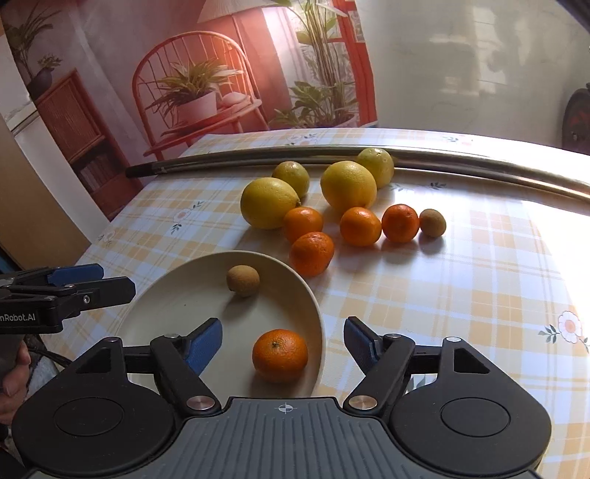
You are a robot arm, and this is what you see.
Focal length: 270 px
Measured from the camera, the mandarin @ (279,355) is 170 millimetres away.
In the real scene, the plate @ (148,295) and the mandarin @ (279,355) are separated by 169 millimetres, point to point.
The Euclidean distance from point (204,349) to point (232,25) measures 996 millimetres.
From the camera's viewpoint, the closer of the plate @ (148,295) and point (409,460) is point (409,460).
A straight line from point (409,460) to point (232,195) would be 388 millimetres long.
The camera is separated from point (101,219) by 962 millimetres.
Comparing how far point (439,260) and point (204,349) are from the camera, the nearer is point (204,349).
From where the picture was taken, point (232,195) is about 390 millimetres away.
